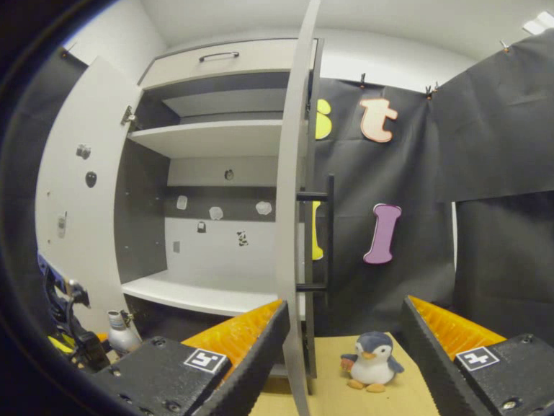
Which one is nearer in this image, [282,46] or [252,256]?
[282,46]

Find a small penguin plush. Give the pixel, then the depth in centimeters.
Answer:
(373,370), 46.0 centimeters

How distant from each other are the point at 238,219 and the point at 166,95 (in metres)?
0.460

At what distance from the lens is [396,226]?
864 millimetres

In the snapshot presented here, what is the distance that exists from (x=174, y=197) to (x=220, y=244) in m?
0.221

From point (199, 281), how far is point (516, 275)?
101.1cm

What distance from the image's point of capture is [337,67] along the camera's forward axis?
98.7 centimetres

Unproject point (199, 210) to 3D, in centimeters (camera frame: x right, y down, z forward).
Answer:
(-23.6, 0.9, 66.3)

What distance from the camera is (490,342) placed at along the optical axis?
0.166 ft

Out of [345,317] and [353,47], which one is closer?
[345,317]

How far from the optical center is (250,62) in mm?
444

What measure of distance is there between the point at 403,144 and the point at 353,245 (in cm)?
55.8

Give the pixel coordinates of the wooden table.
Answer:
(354, 414)

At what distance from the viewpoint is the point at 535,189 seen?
323 mm

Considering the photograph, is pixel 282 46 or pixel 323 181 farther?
pixel 323 181

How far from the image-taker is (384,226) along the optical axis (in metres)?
0.870

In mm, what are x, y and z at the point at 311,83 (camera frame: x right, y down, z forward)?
(55, -301, 420)

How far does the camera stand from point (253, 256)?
63.9 cm

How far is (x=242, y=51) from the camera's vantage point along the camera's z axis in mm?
453
